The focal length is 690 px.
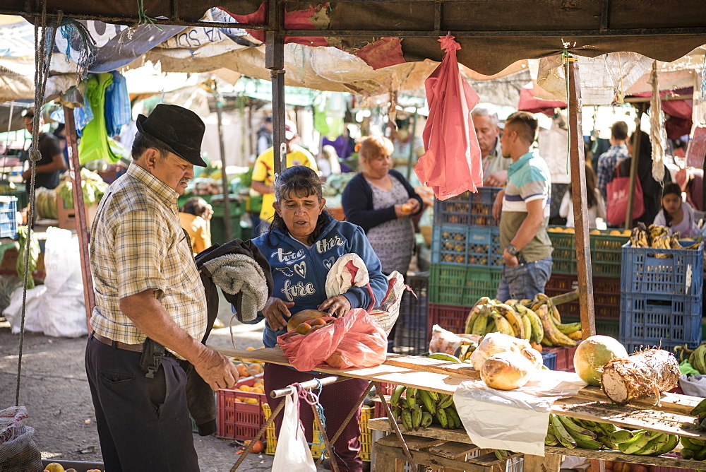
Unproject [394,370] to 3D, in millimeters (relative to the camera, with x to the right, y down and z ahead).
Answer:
(198, 645, 3287)

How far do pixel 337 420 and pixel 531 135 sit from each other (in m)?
3.10

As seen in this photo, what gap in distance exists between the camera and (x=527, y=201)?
5500mm

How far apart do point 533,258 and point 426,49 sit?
2.21 m

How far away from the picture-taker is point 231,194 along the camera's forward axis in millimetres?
13008

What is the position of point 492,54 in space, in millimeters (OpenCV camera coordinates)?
(811, -1053, 3990)

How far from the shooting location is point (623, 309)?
5477mm

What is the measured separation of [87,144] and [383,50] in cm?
316

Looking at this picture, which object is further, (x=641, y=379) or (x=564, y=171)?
(x=564, y=171)

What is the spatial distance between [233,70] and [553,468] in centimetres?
438

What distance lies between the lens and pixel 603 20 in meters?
3.62

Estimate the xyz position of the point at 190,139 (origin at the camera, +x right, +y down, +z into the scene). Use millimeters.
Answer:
(-666, -395, 2809)

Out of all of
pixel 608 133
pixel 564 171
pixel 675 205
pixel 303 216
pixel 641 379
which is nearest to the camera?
pixel 641 379

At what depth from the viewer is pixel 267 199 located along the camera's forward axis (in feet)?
27.0

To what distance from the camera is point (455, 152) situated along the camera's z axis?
4.02 meters

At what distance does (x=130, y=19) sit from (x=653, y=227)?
445 centimetres

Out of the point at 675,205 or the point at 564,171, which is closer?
the point at 675,205

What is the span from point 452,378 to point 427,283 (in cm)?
408

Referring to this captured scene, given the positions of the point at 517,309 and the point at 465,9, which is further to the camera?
the point at 517,309

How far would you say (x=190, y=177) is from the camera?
9.53ft

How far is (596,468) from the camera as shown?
3.77m

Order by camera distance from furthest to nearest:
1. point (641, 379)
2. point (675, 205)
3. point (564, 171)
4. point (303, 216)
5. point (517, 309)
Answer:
point (564, 171) → point (675, 205) → point (517, 309) → point (303, 216) → point (641, 379)

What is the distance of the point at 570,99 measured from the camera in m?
3.87
